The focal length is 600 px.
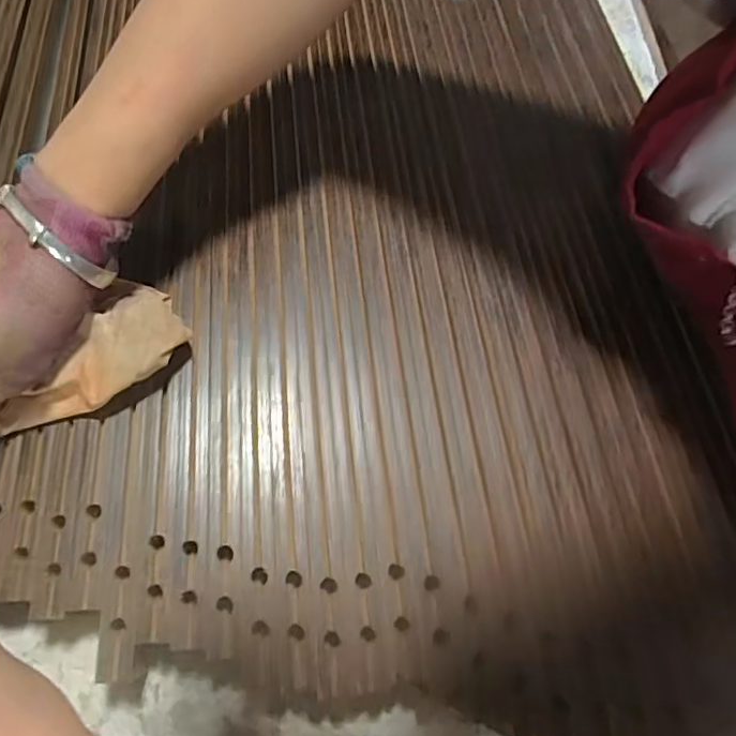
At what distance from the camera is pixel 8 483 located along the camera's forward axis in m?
0.281

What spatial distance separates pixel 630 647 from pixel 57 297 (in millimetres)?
286

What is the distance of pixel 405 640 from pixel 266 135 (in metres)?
0.283

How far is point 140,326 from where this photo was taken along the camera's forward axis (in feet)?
0.916

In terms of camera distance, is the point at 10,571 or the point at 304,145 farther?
the point at 304,145

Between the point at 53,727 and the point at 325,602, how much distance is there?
12.0 cm

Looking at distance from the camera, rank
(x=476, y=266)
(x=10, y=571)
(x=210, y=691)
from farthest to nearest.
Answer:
(x=476, y=266) → (x=210, y=691) → (x=10, y=571)

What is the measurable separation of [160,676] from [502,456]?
19.5 centimetres

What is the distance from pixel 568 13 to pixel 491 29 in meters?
0.058

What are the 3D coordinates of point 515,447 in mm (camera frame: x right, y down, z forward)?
(67, 33, 328)

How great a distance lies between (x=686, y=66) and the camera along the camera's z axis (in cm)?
32.5

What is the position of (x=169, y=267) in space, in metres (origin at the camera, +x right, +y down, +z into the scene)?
(-0.129, -0.066, 0.368)

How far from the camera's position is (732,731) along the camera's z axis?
305mm

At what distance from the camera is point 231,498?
0.994 ft

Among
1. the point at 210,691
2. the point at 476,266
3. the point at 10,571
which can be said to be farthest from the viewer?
the point at 476,266

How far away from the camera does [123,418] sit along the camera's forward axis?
0.981 feet

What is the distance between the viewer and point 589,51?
421 mm

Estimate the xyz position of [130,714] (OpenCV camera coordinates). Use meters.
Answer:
(-0.114, 0.155, 0.304)

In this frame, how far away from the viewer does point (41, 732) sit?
25.8 centimetres

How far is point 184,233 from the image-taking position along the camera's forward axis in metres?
0.368

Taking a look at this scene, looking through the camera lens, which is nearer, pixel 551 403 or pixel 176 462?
pixel 176 462

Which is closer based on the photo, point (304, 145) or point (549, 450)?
point (549, 450)

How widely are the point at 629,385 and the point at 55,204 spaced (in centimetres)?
29.0
